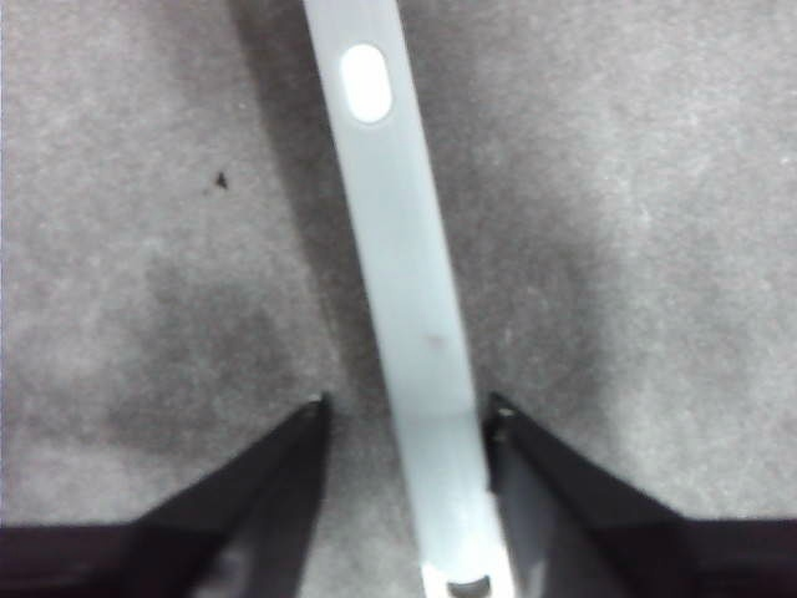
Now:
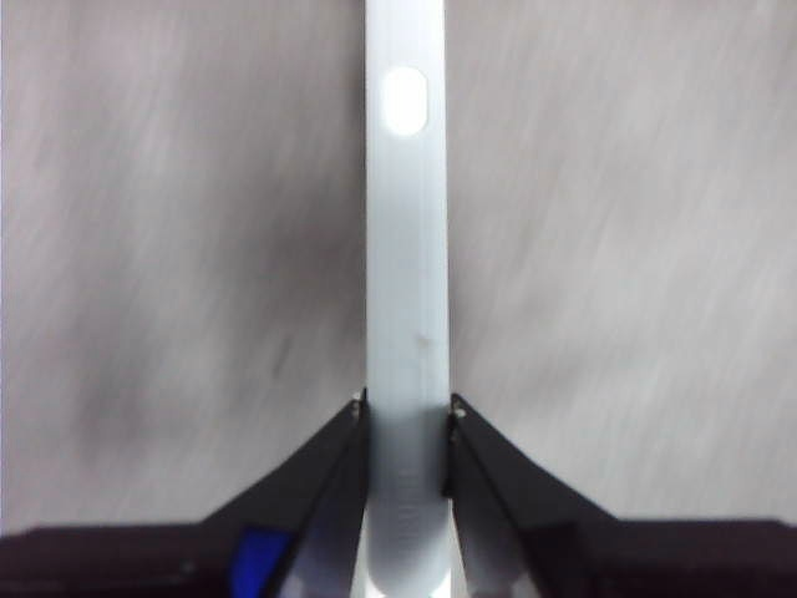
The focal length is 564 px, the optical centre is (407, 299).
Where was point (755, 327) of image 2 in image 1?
out of view
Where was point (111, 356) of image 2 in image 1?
out of view
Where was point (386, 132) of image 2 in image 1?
moved
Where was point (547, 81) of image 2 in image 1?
[506, 99]
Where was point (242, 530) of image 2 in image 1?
on the gripper
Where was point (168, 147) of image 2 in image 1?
out of view
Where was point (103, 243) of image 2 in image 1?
out of view
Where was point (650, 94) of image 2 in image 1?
[717, 88]
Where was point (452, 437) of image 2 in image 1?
on the gripper
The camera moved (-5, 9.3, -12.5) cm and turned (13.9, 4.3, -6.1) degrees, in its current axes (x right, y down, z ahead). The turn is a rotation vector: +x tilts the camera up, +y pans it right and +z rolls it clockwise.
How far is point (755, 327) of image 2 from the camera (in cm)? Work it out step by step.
Same point in image 1: out of view, so can't triangulate
Estimated depth ≈ 25.9 cm
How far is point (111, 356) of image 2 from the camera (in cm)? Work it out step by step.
Same point in image 1: out of view, so can't triangulate
Estimated depth ≈ 21.1 cm
